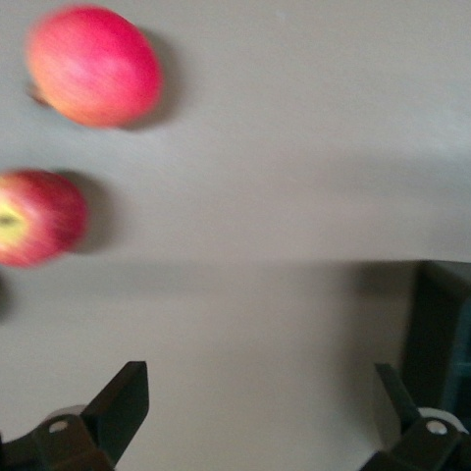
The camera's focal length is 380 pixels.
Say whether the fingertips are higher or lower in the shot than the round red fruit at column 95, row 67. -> lower
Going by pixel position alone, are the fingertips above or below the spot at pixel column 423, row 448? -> above
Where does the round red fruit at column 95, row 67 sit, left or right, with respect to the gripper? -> left
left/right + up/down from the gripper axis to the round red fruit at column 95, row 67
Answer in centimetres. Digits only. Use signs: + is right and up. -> -10.4, 16.0
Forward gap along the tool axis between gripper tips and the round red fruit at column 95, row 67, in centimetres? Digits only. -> 7.8
